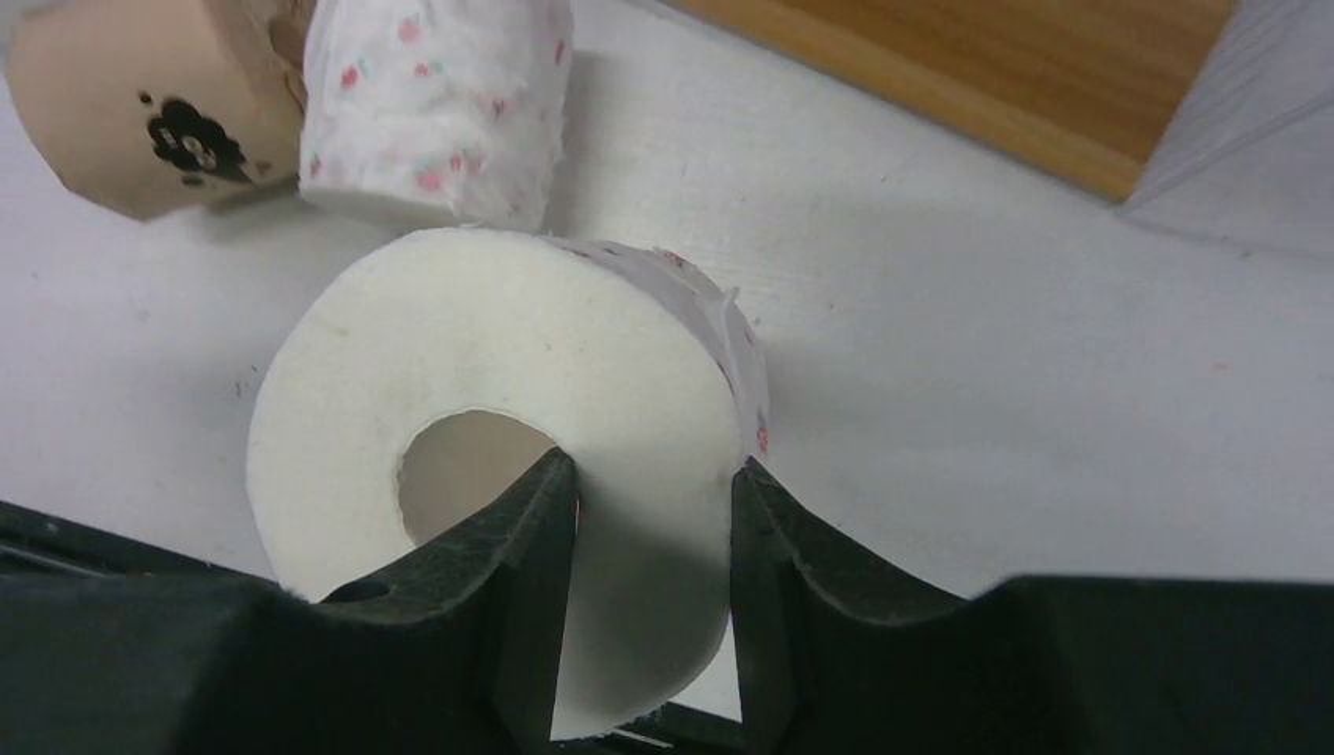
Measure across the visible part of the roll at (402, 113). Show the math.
Physical size ≈ 11.2 cm
Edge pixels: (308, 112), (563, 115)
Size in pixels = √((563 − 308)² + (115 − 112)²) = 255 px
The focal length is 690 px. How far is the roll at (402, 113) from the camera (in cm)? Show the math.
Distance = focal length × physical size / size in pixels = 690 × 11.2 / 255 = 30.3 cm
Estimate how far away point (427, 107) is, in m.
0.280
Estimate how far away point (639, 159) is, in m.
0.368
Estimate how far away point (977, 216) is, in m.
0.337
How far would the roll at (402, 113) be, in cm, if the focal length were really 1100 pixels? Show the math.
Distance = focal length × physical size / size in pixels = 1100 × 11.2 / 255 = 48.3 cm
